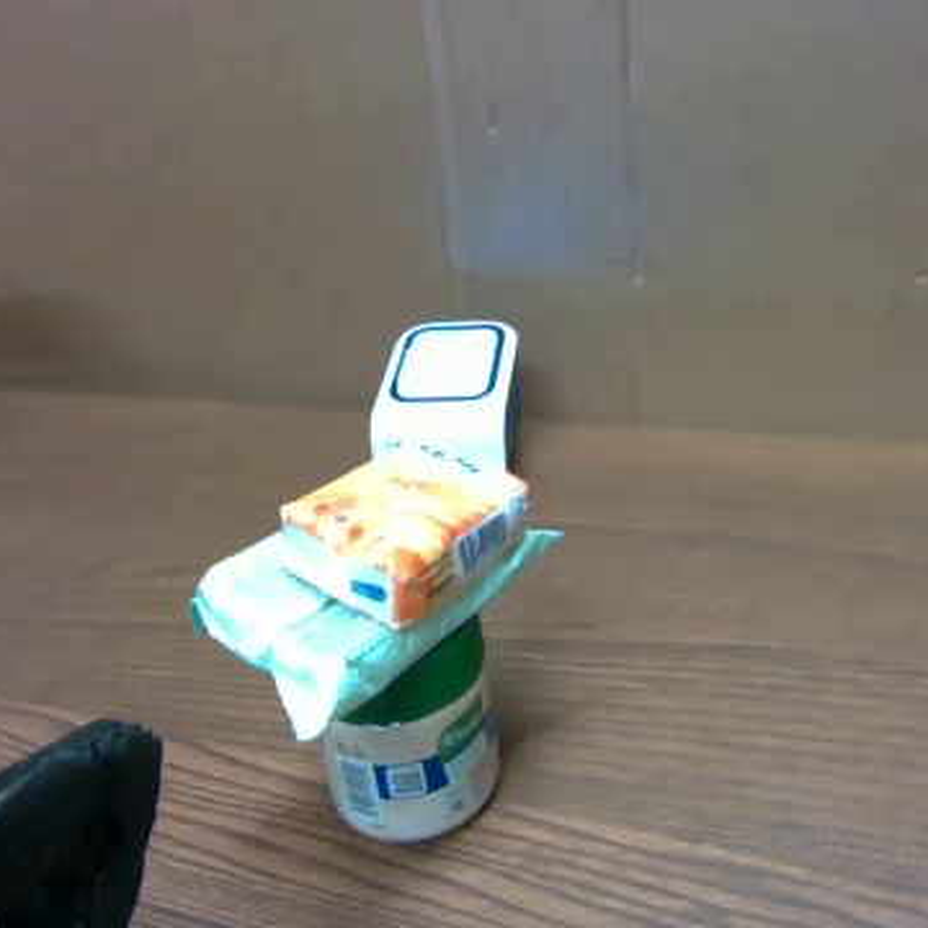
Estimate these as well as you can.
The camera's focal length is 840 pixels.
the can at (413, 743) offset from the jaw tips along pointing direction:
15.1 cm
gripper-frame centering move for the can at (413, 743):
5.1 cm to the left, then 13.8 cm down
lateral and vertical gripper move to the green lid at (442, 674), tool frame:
4.1 cm to the left, then 11.6 cm down
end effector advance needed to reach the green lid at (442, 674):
16.0 cm
